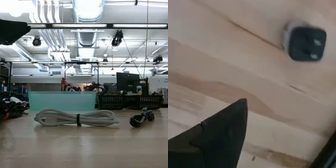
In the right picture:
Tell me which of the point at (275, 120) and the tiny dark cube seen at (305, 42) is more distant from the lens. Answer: the point at (275, 120)
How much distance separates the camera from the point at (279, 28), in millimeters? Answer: 193 millimeters
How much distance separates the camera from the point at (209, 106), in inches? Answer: 8.7 inches
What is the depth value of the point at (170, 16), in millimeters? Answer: 184 millimeters
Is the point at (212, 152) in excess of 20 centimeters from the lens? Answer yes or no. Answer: no
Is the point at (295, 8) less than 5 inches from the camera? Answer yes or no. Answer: no
